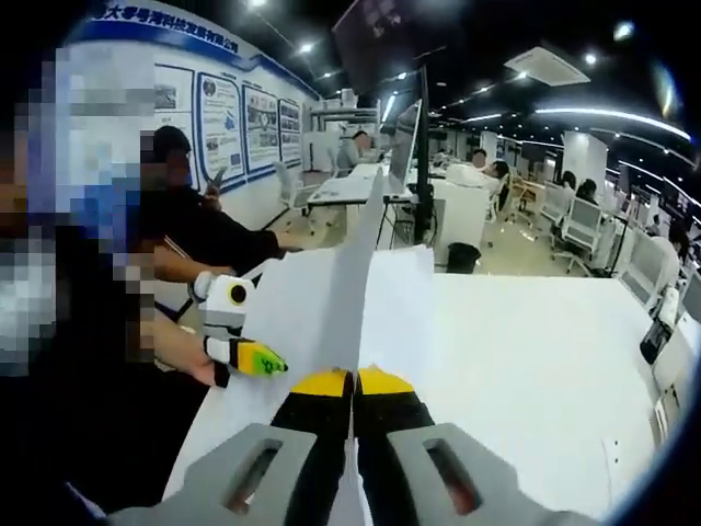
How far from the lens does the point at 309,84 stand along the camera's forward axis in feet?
11.038

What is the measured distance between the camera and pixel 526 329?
1.044ft

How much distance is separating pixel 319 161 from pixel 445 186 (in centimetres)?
288.7

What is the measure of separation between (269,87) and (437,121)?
3.436 metres

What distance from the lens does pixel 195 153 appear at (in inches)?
54.16

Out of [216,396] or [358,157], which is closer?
[216,396]

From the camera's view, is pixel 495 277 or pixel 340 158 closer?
pixel 495 277

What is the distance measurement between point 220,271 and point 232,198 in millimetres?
1647

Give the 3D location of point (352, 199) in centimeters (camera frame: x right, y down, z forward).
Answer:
(0.1, -16.1, 54.6)

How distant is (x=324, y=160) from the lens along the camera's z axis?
3.796 meters

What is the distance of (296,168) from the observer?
144.36 inches

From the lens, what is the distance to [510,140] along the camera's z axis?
11.574 feet

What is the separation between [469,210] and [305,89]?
3.804m

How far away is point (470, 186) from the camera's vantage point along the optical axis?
1584 mm

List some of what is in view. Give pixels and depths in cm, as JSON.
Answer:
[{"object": "table", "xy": [526, 362], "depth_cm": 25.9}]

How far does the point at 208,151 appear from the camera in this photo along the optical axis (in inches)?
60.38

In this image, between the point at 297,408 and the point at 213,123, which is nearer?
the point at 297,408

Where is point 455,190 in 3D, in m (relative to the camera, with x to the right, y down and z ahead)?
(0.798, -0.586, 1.588)
